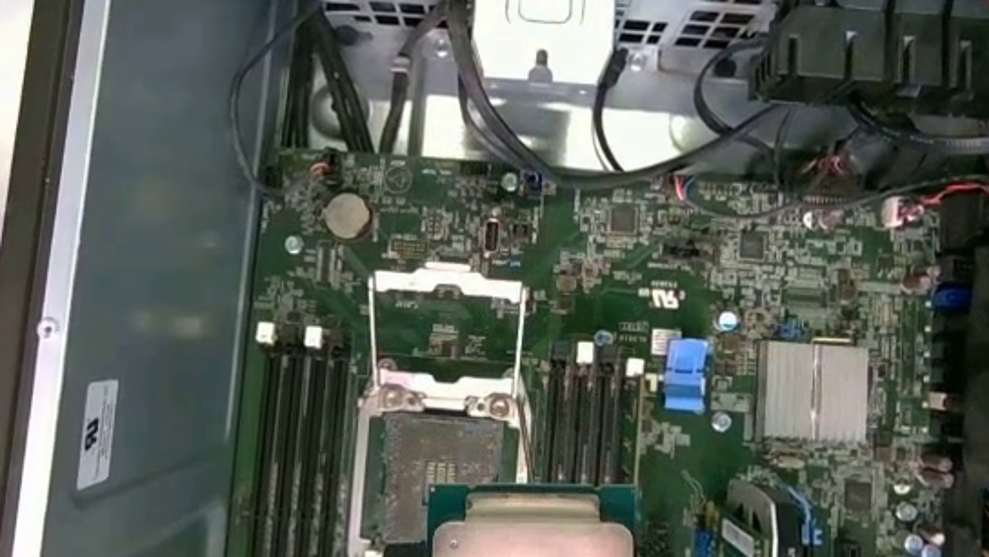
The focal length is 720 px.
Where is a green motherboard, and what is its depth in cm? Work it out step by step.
Location: (466, 323)
Edge pixels: (242, 395), (924, 437)
Apparent size = √((924 − 242)² + (437 − 395)²) = 683 px
Physical size ≈ 29.9 cm
Depth = focal length × physical size ÷ apparent size = 720 × 29.9 ÷ 683 = 31.5 cm
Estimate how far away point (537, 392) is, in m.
0.315
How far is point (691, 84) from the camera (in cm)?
34.2
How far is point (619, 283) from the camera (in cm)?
32.0
